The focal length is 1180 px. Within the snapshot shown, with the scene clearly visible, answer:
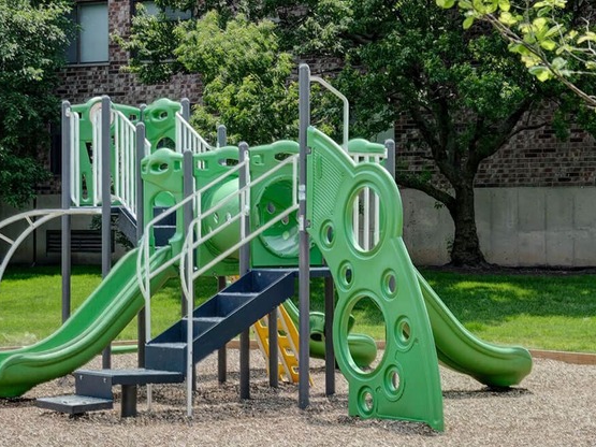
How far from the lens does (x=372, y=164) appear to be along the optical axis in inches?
322

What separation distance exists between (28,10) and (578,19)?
36.0 feet

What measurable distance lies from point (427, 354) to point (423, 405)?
13.2 inches

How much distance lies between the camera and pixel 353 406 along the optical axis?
829 cm

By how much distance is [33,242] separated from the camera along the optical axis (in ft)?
84.9

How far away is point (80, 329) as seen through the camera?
32.5 feet

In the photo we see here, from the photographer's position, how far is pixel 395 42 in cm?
1850

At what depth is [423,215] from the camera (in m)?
22.6

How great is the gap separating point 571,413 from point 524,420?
566 mm

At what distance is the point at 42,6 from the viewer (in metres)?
24.3

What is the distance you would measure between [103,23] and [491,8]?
73.6 feet

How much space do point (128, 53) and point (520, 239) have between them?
921 cm

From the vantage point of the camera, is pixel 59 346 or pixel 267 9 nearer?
pixel 59 346

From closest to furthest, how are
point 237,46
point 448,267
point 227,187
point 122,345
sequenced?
point 227,187 < point 122,345 < point 237,46 < point 448,267

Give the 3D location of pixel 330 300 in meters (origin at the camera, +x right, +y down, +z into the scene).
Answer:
(0.27, 0.63, 9.74)

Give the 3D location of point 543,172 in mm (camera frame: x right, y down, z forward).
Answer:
(4575, -949, 22046)

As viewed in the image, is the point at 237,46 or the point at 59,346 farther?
the point at 237,46

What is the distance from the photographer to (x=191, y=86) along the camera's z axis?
24540mm

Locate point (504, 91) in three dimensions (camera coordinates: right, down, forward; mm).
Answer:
(3011, -1921, 17307)

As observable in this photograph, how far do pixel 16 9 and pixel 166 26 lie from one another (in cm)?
408

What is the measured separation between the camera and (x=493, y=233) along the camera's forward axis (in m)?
22.2

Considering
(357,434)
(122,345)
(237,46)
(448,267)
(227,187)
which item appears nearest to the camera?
(357,434)
